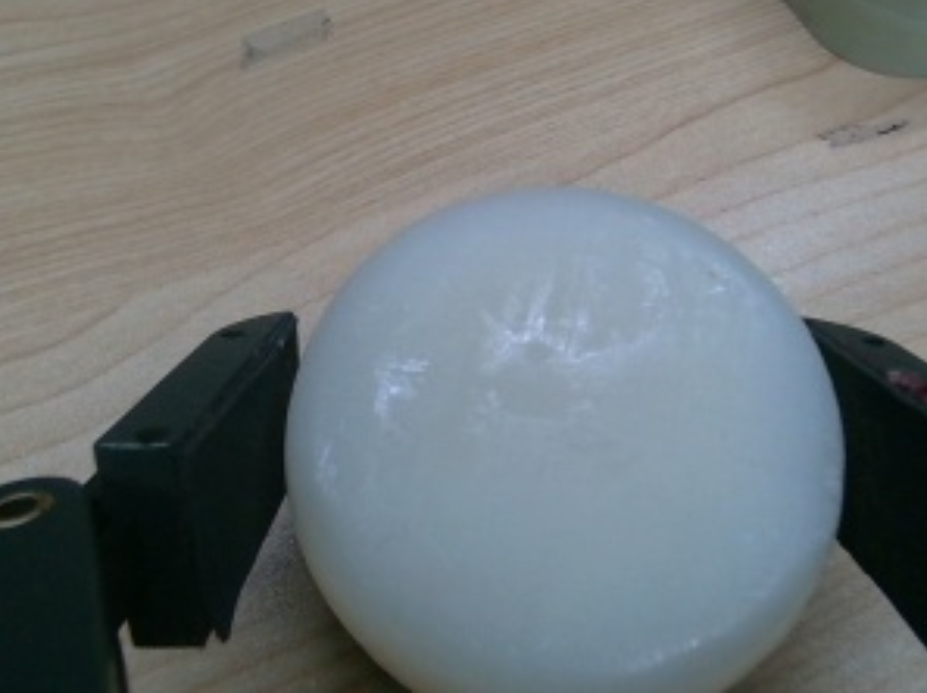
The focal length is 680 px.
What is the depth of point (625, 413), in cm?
7.2
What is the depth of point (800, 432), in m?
0.07
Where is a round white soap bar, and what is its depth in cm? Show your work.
Location: (563, 438)
Edges: (288, 441), (838, 441)
Apparent size = 838 - 288 = 550 px
True size ≈ 6.1 cm
Depth = focal length × true size / apparent size = 680 × 6.1 / 550 = 7.5 cm
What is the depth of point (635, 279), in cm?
7.7
